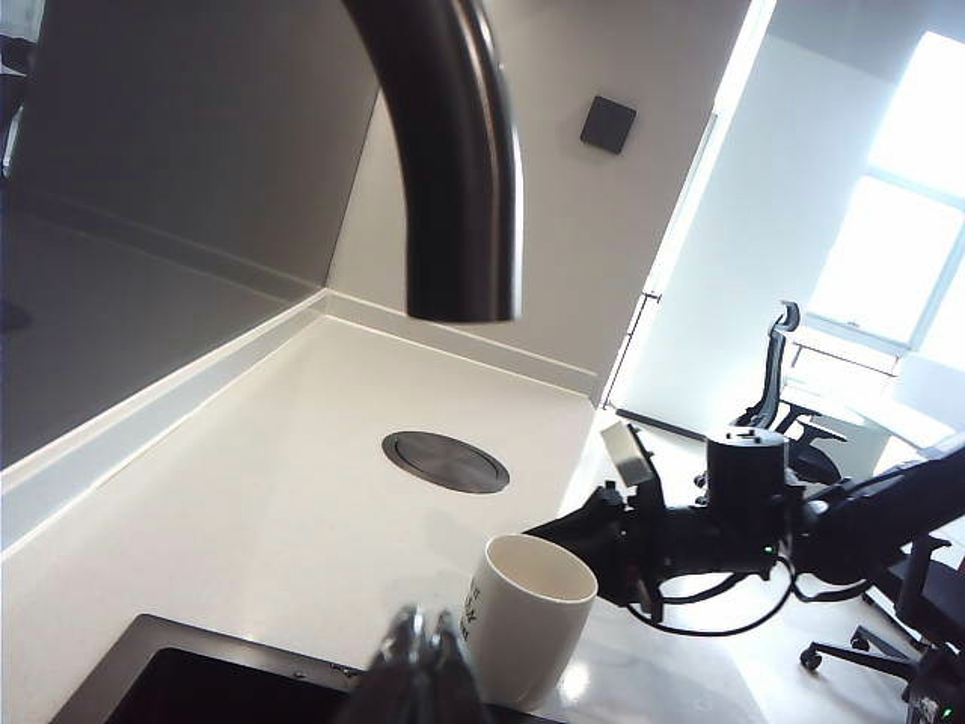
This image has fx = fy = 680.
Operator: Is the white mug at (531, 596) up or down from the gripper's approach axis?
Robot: You'd move down.
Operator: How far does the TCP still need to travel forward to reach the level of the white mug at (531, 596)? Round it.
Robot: Looks like 0.26 metres.
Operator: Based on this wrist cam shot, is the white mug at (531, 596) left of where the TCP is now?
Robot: no
